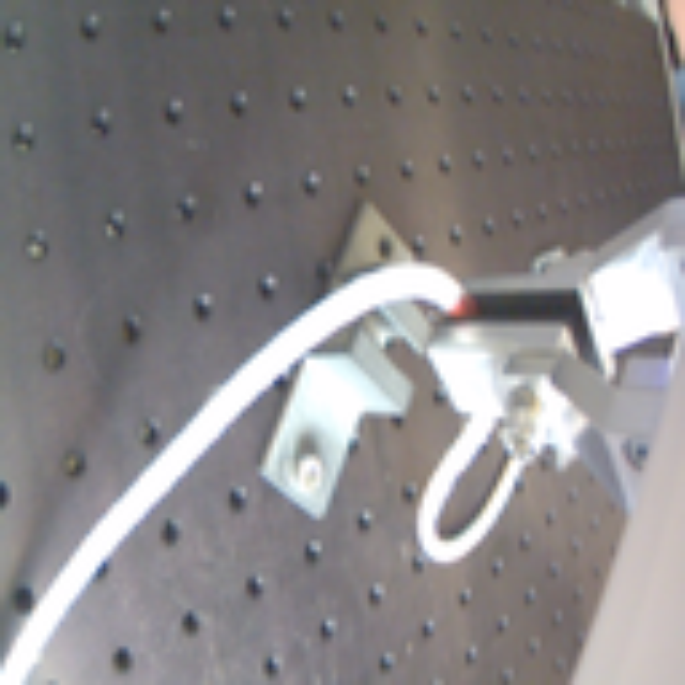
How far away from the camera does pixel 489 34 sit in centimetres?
27.6

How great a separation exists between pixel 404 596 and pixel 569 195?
204mm

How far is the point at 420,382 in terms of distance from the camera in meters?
0.23

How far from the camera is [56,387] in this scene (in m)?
0.15

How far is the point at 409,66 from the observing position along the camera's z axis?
23.8cm

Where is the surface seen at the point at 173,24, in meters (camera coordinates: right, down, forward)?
(-0.056, -0.081, 0.175)

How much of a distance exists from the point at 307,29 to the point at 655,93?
356 mm

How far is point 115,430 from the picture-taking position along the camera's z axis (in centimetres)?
16.1

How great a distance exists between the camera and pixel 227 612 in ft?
0.59

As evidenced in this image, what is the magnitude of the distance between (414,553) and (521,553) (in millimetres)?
79

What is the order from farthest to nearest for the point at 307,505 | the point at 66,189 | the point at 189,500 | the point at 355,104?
1. the point at 355,104
2. the point at 307,505
3. the point at 189,500
4. the point at 66,189

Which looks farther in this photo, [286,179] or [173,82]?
[286,179]

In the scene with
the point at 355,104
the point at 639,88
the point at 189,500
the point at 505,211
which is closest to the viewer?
the point at 189,500

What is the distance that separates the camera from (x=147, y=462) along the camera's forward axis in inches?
6.57

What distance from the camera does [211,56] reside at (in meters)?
0.18

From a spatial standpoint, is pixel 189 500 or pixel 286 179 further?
pixel 286 179

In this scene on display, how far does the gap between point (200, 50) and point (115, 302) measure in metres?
0.07

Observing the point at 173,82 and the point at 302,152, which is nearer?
the point at 173,82

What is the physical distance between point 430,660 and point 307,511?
89mm

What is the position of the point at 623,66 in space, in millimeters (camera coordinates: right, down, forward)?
(218, -157, 375)

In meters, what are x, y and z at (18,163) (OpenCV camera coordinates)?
(-0.094, -0.039, 0.146)

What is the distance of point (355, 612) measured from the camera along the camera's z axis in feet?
0.69

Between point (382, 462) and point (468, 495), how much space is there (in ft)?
0.18
